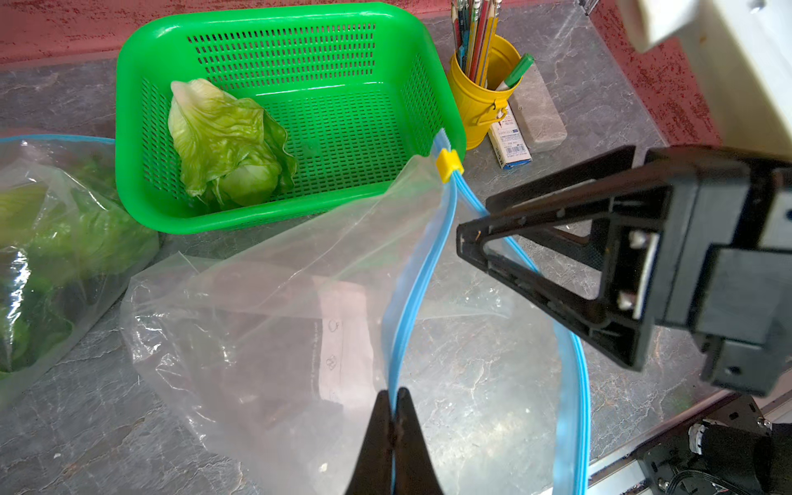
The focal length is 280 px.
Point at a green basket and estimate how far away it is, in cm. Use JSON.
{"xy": [274, 17], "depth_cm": 35.7}
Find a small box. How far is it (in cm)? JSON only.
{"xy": [511, 141], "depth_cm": 45.1}
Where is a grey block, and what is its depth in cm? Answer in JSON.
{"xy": [536, 111], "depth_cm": 45.2}
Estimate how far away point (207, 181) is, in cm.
28.1
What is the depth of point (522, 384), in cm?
36.2
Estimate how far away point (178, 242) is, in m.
0.356
